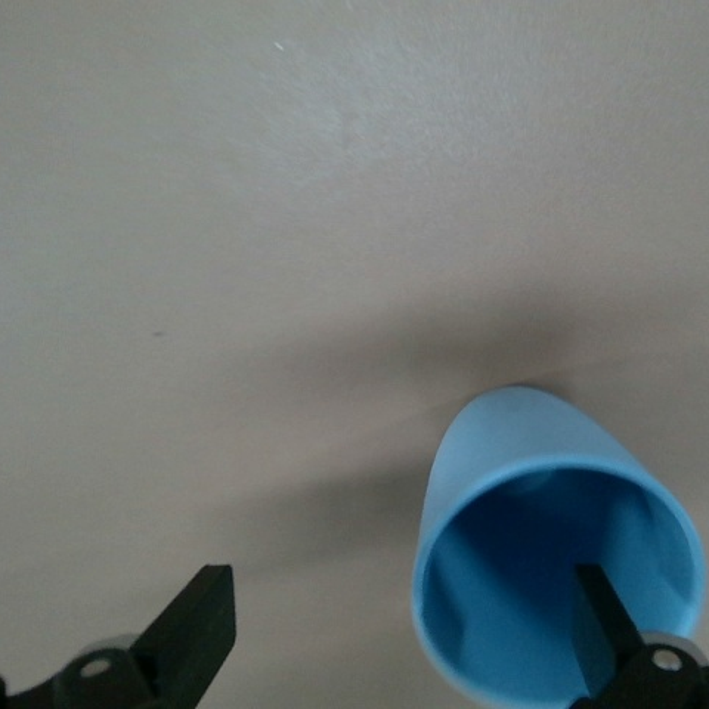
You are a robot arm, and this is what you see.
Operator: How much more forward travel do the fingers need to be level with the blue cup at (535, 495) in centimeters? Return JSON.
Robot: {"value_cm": 8.5}
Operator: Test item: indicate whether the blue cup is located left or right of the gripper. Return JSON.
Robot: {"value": "right"}
